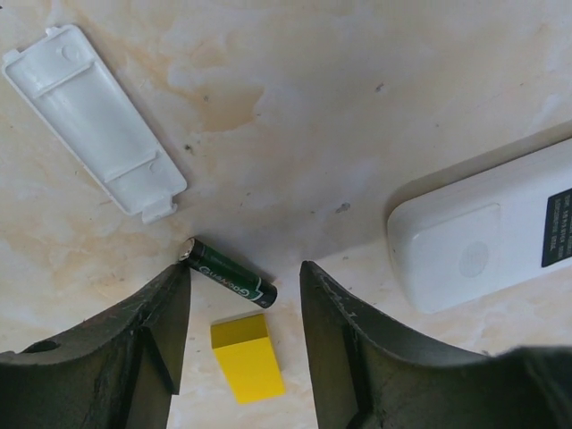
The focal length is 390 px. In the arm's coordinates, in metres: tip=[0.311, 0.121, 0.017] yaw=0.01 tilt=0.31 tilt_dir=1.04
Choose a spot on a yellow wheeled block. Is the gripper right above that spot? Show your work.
Yellow wheeled block: pixel (242, 348)
Where the gripper would land: (241, 270)
Gap right in the picture ≈ 0.000 m
Gap up in the picture ≈ -0.039 m
Picture right, in the arm's axes = (cos(yaw), sin(yaw)) = (cos(0.01), sin(0.01)) = (1.000, 0.010)
Picture up, in the arm's axes = (-sin(yaw), cos(yaw)) = (-0.010, 1.000)
Move = gap right × picture right + gap up × picture up = 0.000 × (1.000, 0.010) + (-0.039) × (-0.010, 1.000) = (0.000, -0.039) m
New position = tip + move = (0.311, 0.121) + (0.000, -0.039) = (0.311, 0.082) m
Distance to move = √(0.000² + (-0.039)²) = 0.039 m
Lined up (within 0.02 m)? 0.039 ≥ 0.02, so no
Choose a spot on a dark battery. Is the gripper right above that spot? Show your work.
Dark battery: pixel (203, 258)
Where the gripper would land: (241, 270)
Gap right in the picture ≈ -0.014 m
Gap up in the picture ≈ 0.009 m
Picture right, in the arm's axes = (cos(yaw), sin(yaw)) = (cos(0.01), sin(0.01)) = (1.000, 0.010)
Picture up, in the arm's axes = (-sin(yaw), cos(yaw)) = (-0.010, 1.000)
Move = gap right × picture right + gap up × picture up = -0.014 × (1.000, 0.010) + 0.009 × (-0.010, 1.000) = (-0.014, 0.009) m
New position = tip + move = (0.311, 0.121) + (-0.014, 0.009) = (0.297, 0.130) m
Distance to move = √((-0.014)² + 0.009²) = 0.017 m
Lined up (within 0.02 m)? 0.017 < 0.02, so yes
